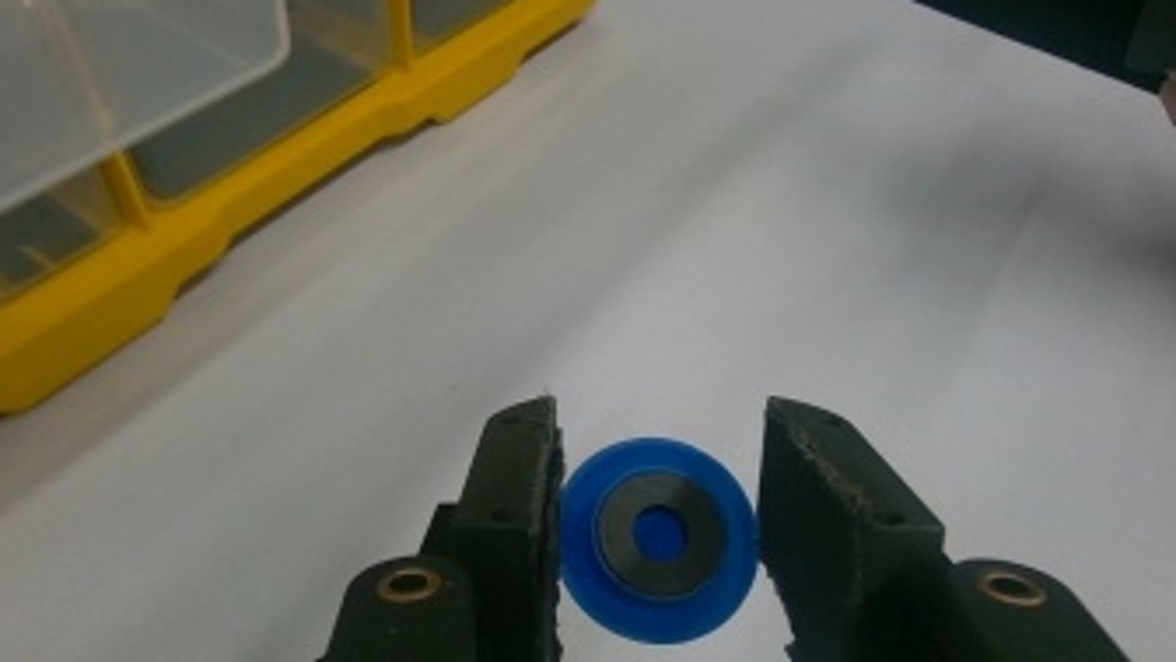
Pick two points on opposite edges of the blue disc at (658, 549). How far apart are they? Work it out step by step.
Physical size ≈ 2.4 cm
Edges: (658, 439), (658, 642)
Size in the image = 642 − 439 = 203 px
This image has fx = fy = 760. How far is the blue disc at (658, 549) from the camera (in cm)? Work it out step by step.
Depth = focal length × physical size ÷ size in the image = 760 × 2.4 ÷ 203 = 9.0 cm
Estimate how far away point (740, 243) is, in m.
0.308
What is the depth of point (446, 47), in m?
0.317
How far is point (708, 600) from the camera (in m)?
0.088
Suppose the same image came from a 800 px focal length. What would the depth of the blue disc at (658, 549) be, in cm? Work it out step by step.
Depth = focal length × physical size ÷ size in the image = 800 × 2.4 ÷ 203 = 9.5 cm
